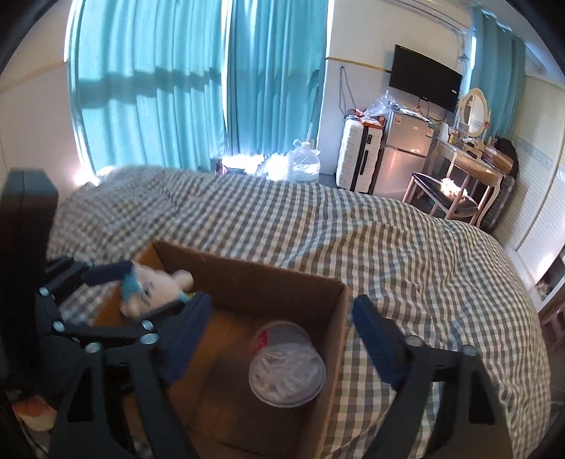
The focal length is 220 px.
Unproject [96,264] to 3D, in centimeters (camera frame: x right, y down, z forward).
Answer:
(-31.4, 4.6, 26.7)

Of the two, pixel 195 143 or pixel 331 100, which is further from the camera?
pixel 331 100

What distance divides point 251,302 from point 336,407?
159mm

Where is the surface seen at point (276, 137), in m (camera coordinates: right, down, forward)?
(-0.060, -1.013, 2.063)

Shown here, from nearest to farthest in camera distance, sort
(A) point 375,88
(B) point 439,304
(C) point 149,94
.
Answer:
(B) point 439,304, (C) point 149,94, (A) point 375,88

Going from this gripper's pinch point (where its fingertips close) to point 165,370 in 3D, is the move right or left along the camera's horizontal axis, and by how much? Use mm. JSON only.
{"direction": "left", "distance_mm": 44}

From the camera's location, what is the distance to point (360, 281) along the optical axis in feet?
1.008

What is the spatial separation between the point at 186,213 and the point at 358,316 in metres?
0.384

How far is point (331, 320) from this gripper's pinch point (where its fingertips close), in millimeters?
108

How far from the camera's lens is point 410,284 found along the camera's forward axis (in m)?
0.297

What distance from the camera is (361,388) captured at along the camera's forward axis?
0.192 meters

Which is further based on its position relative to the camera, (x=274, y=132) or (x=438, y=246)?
(x=274, y=132)

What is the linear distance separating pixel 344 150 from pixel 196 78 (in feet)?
4.228

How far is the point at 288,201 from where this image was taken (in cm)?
44.4

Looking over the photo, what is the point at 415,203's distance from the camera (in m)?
1.812

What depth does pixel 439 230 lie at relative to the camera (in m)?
0.409

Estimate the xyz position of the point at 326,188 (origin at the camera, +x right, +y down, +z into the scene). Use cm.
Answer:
(10.4, -11.4, 49.7)

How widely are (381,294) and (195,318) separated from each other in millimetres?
271

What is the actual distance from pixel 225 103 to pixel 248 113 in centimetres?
25.8

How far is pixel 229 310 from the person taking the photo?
0.274 meters

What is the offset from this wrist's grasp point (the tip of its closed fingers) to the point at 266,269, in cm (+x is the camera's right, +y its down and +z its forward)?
(-1.5, -0.7, 6.7)

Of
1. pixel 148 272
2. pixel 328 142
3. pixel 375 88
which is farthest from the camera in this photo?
pixel 328 142

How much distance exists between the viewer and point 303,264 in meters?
0.321

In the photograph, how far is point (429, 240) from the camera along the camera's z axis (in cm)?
38.2

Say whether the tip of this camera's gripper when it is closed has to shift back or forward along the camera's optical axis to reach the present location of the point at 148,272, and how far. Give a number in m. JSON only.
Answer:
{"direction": "forward", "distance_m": 0.035}

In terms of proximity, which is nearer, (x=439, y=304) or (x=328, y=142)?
(x=439, y=304)

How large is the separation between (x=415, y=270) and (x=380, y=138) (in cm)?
146.2
